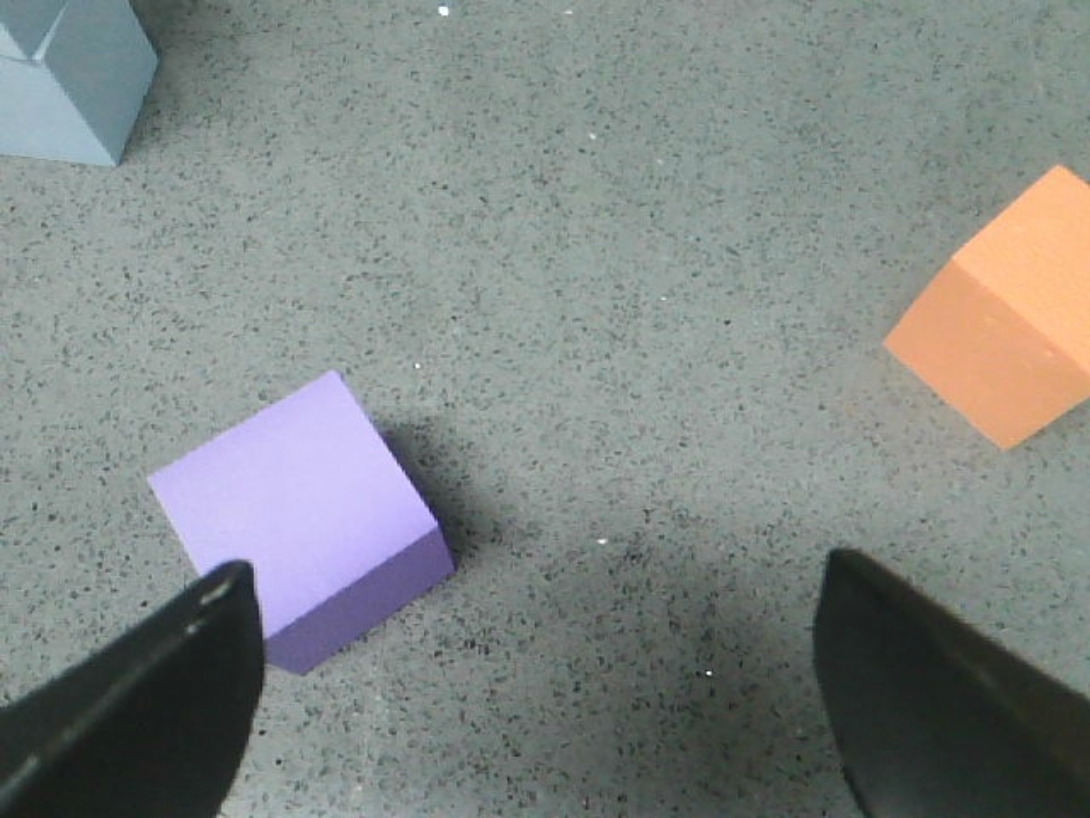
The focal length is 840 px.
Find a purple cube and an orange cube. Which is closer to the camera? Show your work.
Purple cube: at (298, 512), depth ≈ 23.8 cm
Orange cube: at (1005, 316), depth ≈ 27.1 cm
Depths: 23.8 < 27.1
Closer to the camera: purple cube
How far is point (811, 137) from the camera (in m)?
0.369
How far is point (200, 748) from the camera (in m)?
0.097
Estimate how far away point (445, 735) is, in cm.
26.9
